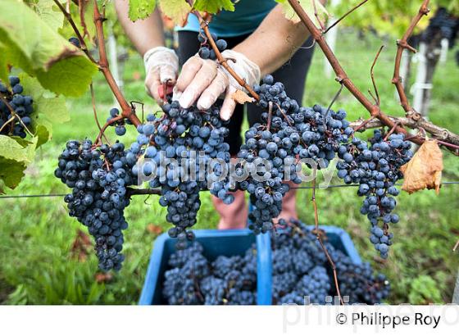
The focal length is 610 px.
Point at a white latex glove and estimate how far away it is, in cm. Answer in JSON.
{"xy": [214, 81], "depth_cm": 103.5}
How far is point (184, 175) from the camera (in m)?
0.97
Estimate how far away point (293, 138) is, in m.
0.98
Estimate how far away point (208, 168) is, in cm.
97.7
